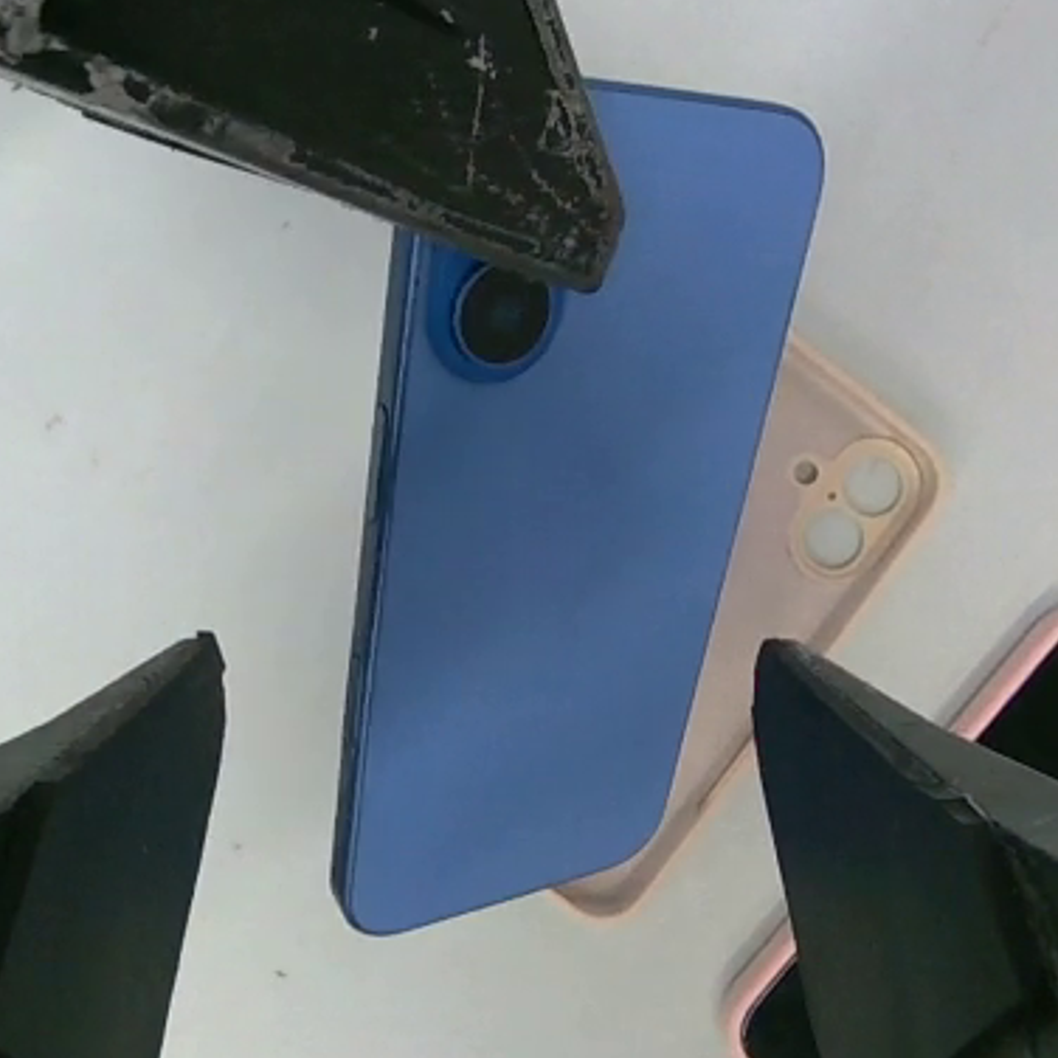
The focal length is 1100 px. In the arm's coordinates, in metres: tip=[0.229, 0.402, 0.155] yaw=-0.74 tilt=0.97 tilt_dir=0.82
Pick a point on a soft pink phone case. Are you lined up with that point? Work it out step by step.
Soft pink phone case: at (1011, 673)
Going straight down, the gripper lands at: (487, 660)
Error right in the image ≈ 0.132 m
Error up in the image ≈ -0.007 m
Image right, in the arm's axes = (cos(yaw), sin(yaw)) = (cos(-0.74), sin(-0.74)) = (0.738, -0.674)
Image up, in the arm's axes = (-sin(yaw), cos(yaw)) = (0.674, 0.738)
Move = error right · image right + error up · image up = 0.132 · (0.738, -0.674) + (-0.007) · (0.674, 0.738) = (0.093, -0.094) m
Goal = tip + move = (0.229, 0.402) + (0.093, -0.094) = (0.322, 0.308) m
Length of the move = √(0.093² + (-0.094)²) = 0.132 m
Lined up (within 0.02 m)? 0.132 ≥ 0.02, so no
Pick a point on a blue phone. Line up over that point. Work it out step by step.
Blue phone: at (569, 437)
Going straight down, the gripper lands at: (487, 660)
Error right in the image ≈ 0.013 m
Error up in the image ≈ 0.033 m
Image right, in the arm's axes = (cos(yaw), sin(yaw)) = (cos(-0.74), sin(-0.74)) = (0.738, -0.674)
Image up, in the arm's axes = (-sin(yaw), cos(yaw)) = (0.674, 0.738)
Move = error right · image right + error up · image up = 0.013 · (0.738, -0.674) + 0.033 · (0.674, 0.738) = (0.032, 0.016) m
Goal = tip + move = (0.229, 0.402) + (0.032, 0.016) = (0.261, 0.418) m
Length of the move = √(0.032² + 0.016²) = 0.036 m
Already lined up (within 0.02 m)? 0.036 ≥ 0.02, so no
